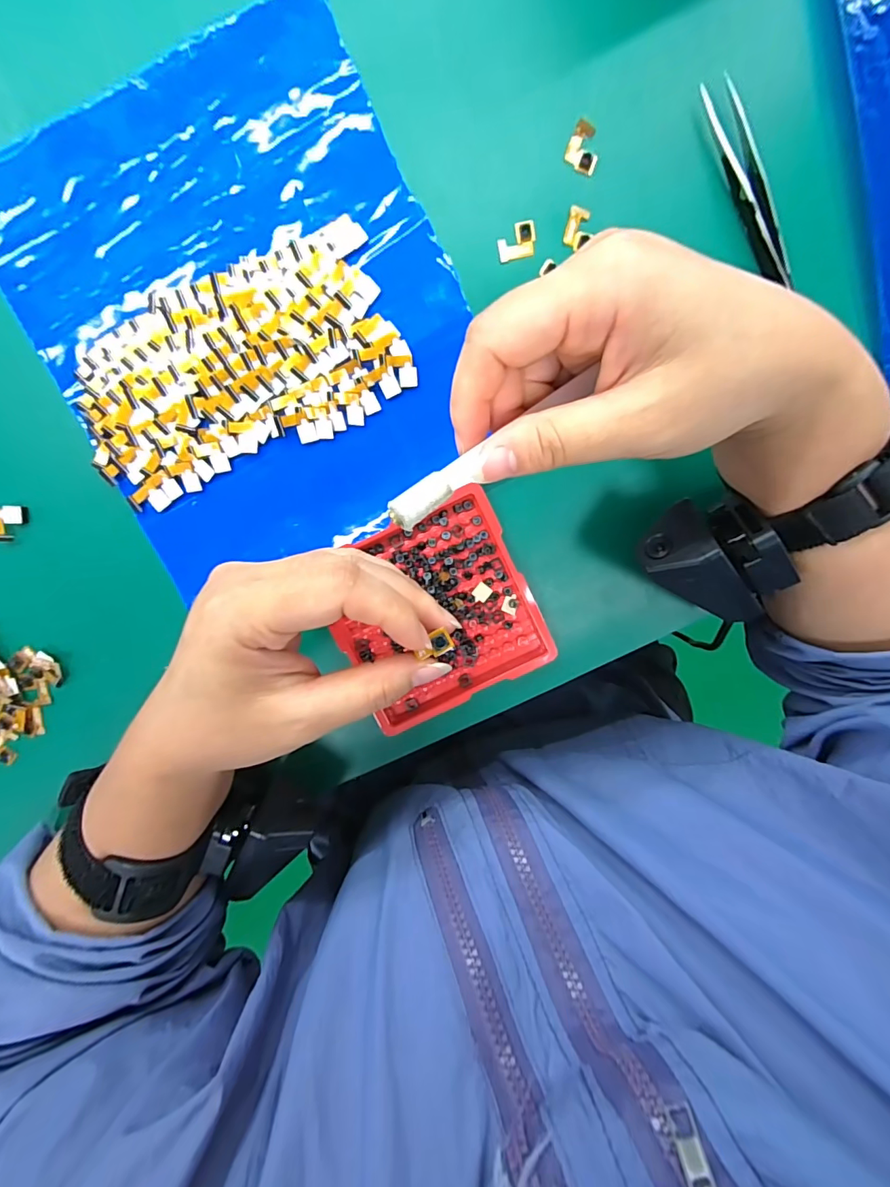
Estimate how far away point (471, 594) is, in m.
0.24
